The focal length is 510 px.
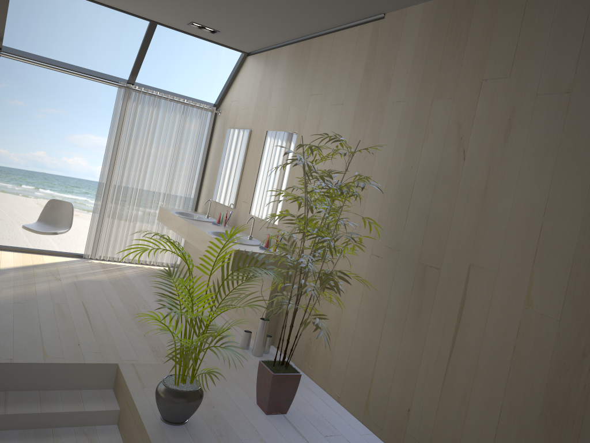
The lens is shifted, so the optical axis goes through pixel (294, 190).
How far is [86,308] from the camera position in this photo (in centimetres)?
426

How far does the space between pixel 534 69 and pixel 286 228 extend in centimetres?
249

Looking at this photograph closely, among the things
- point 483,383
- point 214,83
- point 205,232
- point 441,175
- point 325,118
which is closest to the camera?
point 483,383

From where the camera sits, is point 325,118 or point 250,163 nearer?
point 325,118

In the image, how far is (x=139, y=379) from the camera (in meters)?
3.17

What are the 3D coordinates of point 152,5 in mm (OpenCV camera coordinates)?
(-1356, -1761, 4851)

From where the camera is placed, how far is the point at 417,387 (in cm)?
289

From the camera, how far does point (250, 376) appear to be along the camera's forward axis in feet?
11.7

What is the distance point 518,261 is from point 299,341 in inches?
79.8

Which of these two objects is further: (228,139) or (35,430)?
(228,139)

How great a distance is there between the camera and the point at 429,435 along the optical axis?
108 inches

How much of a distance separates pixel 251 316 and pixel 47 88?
42.5 ft

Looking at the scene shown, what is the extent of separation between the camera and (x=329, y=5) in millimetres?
3848

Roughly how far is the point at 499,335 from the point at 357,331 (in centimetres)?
112

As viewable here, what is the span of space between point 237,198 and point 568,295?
377cm

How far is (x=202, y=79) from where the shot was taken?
16.1 metres

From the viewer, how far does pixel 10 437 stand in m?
2.75

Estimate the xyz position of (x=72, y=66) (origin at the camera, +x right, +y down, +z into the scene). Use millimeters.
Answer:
(-2493, -1389, 5710)

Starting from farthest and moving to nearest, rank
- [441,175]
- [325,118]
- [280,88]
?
1. [280,88]
2. [325,118]
3. [441,175]

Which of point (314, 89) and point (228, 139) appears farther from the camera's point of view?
point (228, 139)

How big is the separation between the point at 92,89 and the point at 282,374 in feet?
46.5

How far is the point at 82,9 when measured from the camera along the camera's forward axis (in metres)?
14.9

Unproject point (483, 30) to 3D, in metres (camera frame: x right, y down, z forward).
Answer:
(1.08, -0.92, 2.92)
